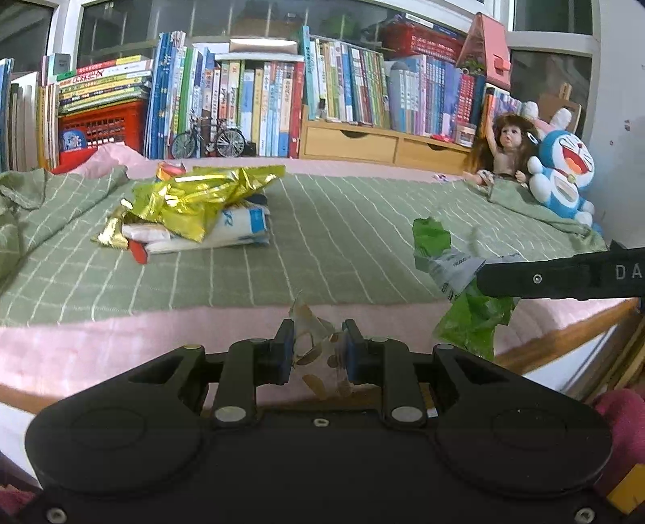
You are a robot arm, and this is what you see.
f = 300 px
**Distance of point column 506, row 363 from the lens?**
0.188 m

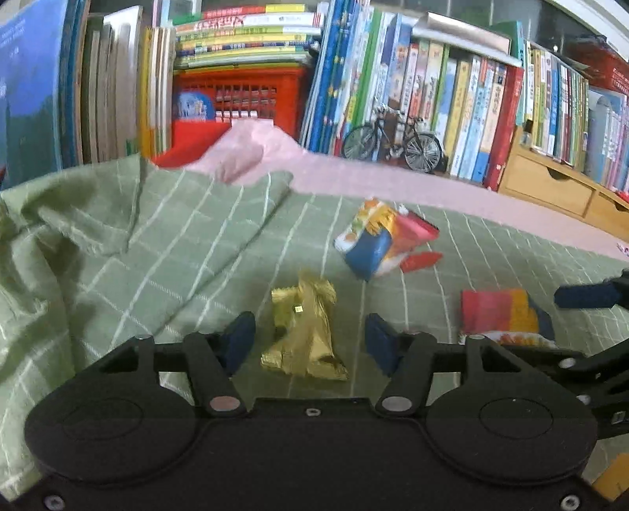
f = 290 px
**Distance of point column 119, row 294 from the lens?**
0.141 m

